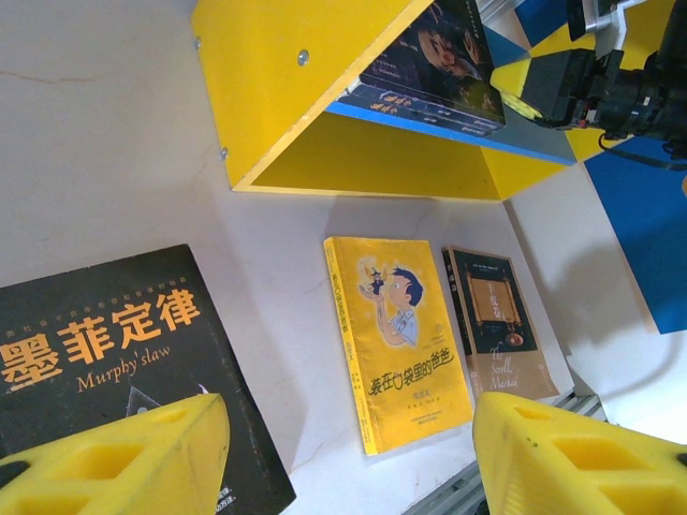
Q1. How far past the fingertips, in the pointing direction, is the yellow book at (402,354) in millimeters?
A1. The fingertips would draw even with the yellow book at (402,354) after a forward move of 277 mm.

Q2. can u tell if the dark book at (108,342) is left or right of gripper
A2. With respect to the fingers, the dark book at (108,342) is located on the left.

Q3. From the tips of the fingers, how far forward along the approach axis is the dark book at (108,342) in millimeters?
A3. Along the tool axis, the dark book at (108,342) sits beyond the tool tip by 149 mm.

Q4. In which direction and by how much should the end effector translate sideways to align with the yellow book at (402,354) in millimeters?
A4. The lateral offset of the yellow book at (402,354) from the gripper fingertips is 55 mm to the right.

